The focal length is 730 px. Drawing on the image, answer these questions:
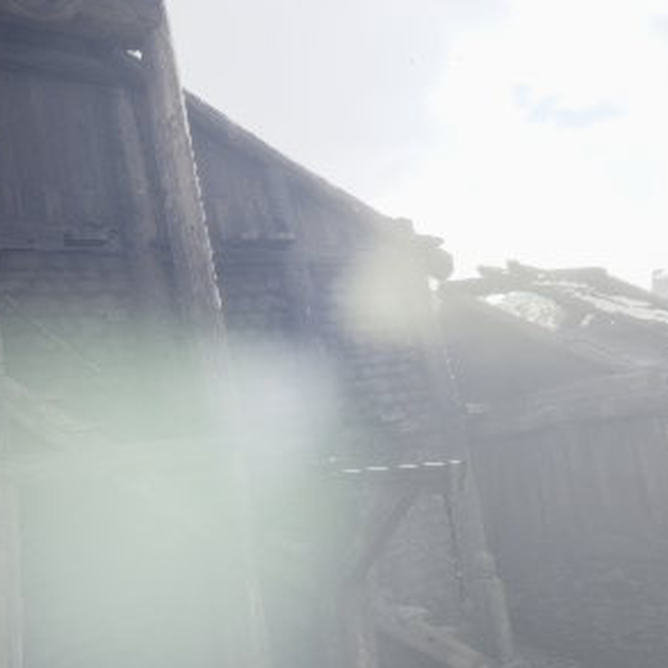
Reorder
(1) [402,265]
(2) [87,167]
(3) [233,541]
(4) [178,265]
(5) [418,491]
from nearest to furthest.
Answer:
(5) [418,491] < (3) [233,541] < (4) [178,265] < (2) [87,167] < (1) [402,265]

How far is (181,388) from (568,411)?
301 inches

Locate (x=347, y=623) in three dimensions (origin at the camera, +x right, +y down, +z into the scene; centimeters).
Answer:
(10, 211, 528)

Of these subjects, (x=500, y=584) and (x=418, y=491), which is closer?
(x=418, y=491)

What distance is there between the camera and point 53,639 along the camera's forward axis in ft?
27.3

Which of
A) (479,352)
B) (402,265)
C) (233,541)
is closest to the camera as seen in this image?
(233,541)

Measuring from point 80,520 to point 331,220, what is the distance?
6.08m

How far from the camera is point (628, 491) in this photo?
41.7 ft

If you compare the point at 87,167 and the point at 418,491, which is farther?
the point at 87,167

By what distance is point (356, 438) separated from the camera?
11.1 m

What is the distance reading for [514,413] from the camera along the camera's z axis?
15.2 meters

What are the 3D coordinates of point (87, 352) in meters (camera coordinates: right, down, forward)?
(-3.13, 0.24, 9.29)

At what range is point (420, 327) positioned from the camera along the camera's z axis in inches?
486

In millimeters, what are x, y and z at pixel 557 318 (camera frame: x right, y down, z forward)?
(10640, -726, 34678)

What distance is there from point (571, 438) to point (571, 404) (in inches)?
25.5

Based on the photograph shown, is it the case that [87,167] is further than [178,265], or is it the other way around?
[87,167]

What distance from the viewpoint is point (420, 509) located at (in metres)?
11.5

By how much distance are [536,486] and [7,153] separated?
11.0 metres

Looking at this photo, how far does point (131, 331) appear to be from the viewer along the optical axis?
9.74 meters

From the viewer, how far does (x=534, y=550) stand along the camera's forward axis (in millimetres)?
14399

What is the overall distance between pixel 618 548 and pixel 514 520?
2561 mm

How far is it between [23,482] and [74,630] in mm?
2882

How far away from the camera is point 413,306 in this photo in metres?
12.4
